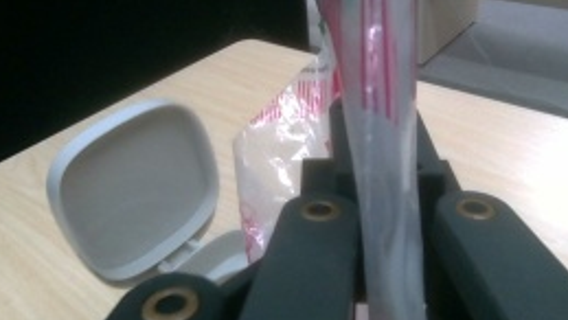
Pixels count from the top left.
Edge to edge, how wide is the lid at (132,178)?
About 0.074 metres.

